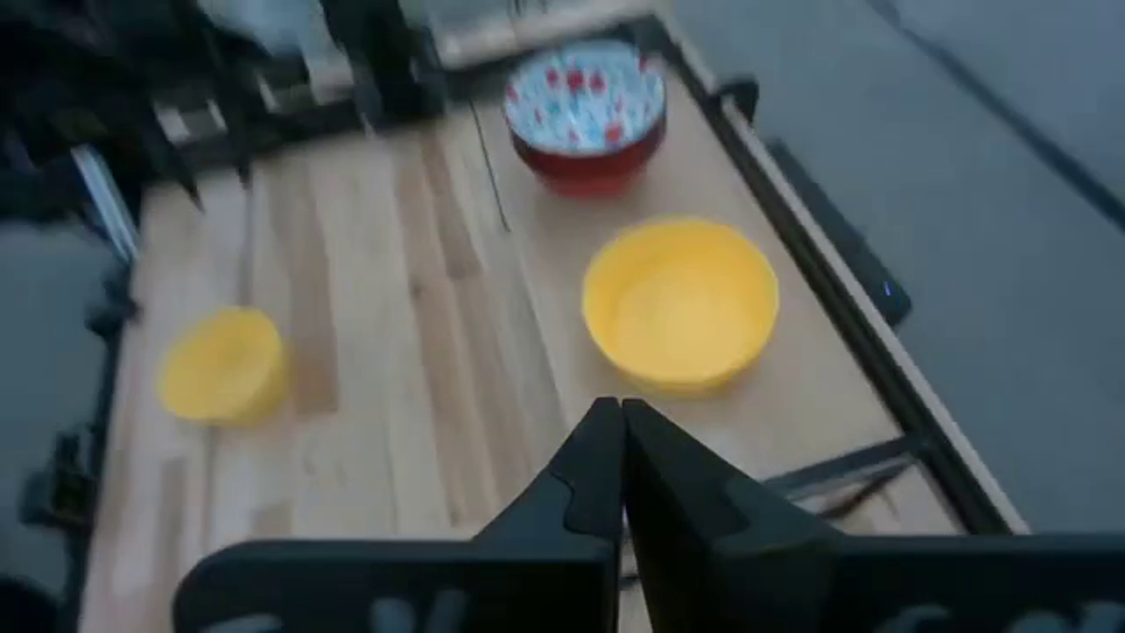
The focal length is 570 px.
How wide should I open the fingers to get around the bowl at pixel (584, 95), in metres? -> 0.116
